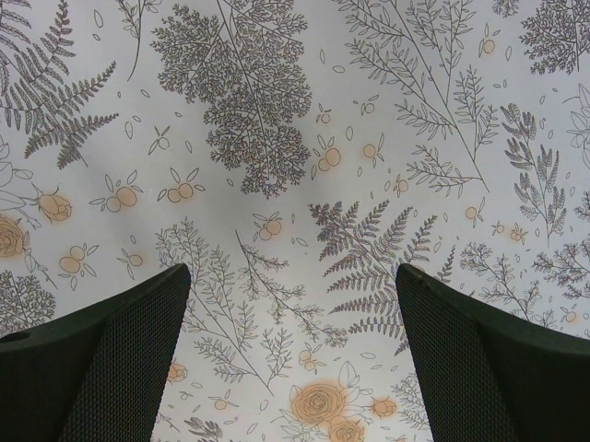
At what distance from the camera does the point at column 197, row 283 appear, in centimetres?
24.8 cm.

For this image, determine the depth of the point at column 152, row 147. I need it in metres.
0.219 m.

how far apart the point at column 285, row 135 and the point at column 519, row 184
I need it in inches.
6.6 in.

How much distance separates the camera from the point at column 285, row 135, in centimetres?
22.5 cm.

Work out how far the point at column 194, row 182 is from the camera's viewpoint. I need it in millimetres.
228 mm.

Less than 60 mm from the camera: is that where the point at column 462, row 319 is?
Nope.

